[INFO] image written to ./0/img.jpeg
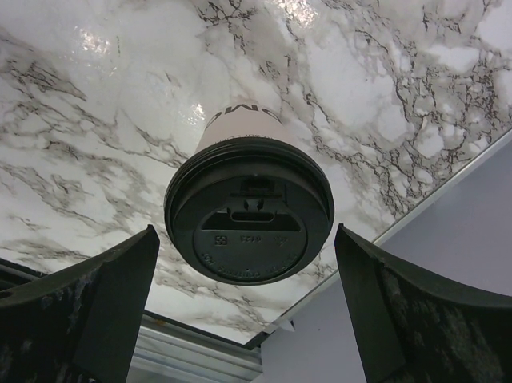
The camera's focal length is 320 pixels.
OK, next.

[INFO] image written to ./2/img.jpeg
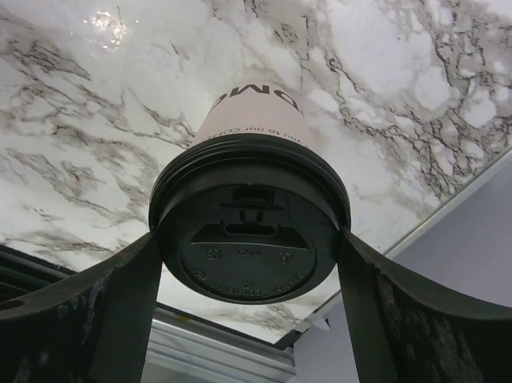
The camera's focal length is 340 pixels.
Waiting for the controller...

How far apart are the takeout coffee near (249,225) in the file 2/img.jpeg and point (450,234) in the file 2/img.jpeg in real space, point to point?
Estimated: 27 cm.
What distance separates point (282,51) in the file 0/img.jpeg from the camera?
22 cm.
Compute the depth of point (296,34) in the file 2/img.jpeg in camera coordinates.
Depth: 22 cm.
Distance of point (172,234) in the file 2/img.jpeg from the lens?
Depth: 13 cm.
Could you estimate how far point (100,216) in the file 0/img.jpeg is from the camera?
I'd say 29 cm.
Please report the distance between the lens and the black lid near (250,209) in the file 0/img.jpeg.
15 cm or so.
